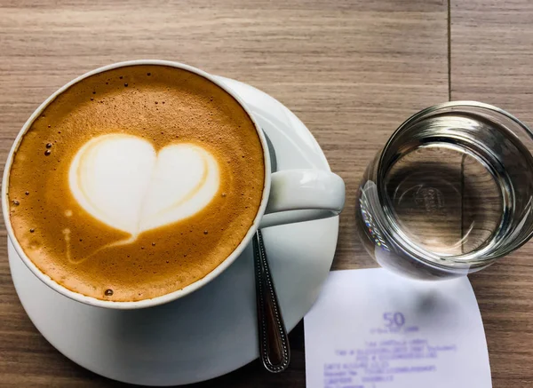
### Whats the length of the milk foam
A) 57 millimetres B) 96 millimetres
A

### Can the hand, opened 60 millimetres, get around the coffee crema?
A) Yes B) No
B

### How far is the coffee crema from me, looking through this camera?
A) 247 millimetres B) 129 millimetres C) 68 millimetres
A

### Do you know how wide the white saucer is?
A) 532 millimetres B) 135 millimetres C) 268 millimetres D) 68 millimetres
B

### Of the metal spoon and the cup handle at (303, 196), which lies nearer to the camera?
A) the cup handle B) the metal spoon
A

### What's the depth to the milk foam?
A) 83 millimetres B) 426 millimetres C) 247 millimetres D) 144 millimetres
C

